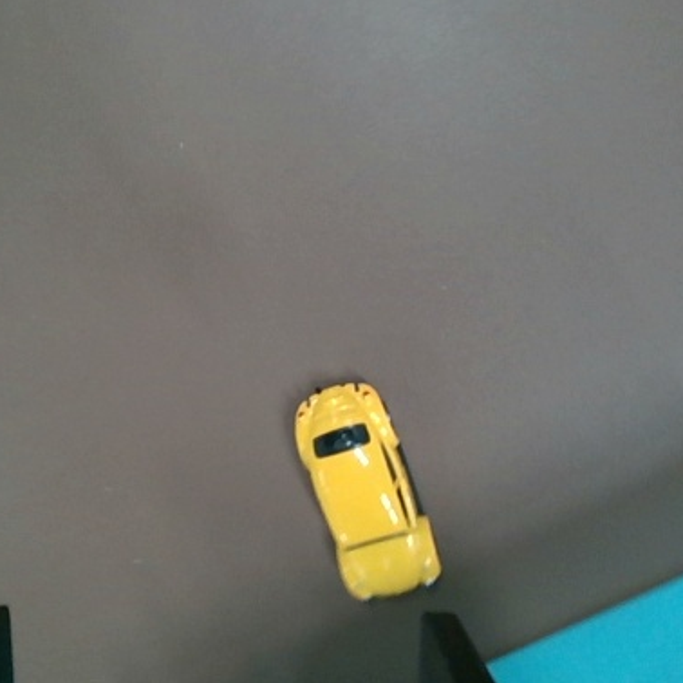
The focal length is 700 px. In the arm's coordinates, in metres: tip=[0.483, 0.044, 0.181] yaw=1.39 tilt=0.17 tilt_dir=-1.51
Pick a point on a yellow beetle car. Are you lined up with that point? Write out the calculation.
Yellow beetle car: at (346, 436)
Spot straight below the gripper: (299, 445)
Error right in the picture ≈ 0.021 m
Error up in the picture ≈ 0.006 m
Picture right, in the arm's axes = (cos(yaw), sin(yaw)) = (cos(1.39), sin(1.39)) = (0.180, 0.984)
Picture up, in the arm's axes = (-sin(yaw), cos(yaw)) = (-0.984, 0.180)
Move = error right × picture right + error up × picture up = 0.021 × (0.180, 0.984) + 0.006 × (-0.984, 0.180) = (-0.002, 0.022) m
New position = tip + move = (0.483, 0.044) + (-0.002, 0.022) = (0.481, 0.066) m
Distance to move = √((-0.002)² + 0.022²) = 0.022 m
Lined up (within 0.02 m)? 0.022 ≥ 0.02, so no
